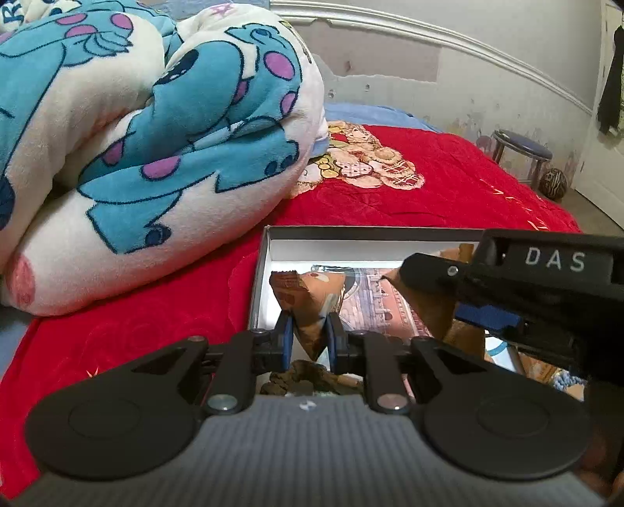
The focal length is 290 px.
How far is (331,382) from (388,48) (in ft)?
3.752

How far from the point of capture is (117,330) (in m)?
0.193

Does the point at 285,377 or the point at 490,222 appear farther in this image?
the point at 490,222

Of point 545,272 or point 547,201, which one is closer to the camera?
point 545,272

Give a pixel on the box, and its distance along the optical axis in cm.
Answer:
(269, 233), 24.6 cm

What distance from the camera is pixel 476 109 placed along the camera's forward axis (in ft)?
3.721

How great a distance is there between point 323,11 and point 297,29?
117mm

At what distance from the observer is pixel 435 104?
3.527ft

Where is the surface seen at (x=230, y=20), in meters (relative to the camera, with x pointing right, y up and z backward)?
(-0.089, 0.260, -0.249)

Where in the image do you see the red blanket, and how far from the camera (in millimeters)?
[448, 183], 409 millimeters

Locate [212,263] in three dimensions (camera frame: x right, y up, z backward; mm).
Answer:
(-89, -15, -262)

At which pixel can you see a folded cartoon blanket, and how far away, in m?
(136,136), 0.201 m

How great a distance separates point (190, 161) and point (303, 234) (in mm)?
115

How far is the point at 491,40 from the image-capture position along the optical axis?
0.915 metres

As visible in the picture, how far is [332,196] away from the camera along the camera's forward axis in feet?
1.189

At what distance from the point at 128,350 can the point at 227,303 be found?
0.092 m

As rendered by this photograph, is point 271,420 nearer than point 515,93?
Yes

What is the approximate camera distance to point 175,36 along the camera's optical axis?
11.12 inches

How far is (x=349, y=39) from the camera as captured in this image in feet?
2.738

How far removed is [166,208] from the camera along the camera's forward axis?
0.692ft
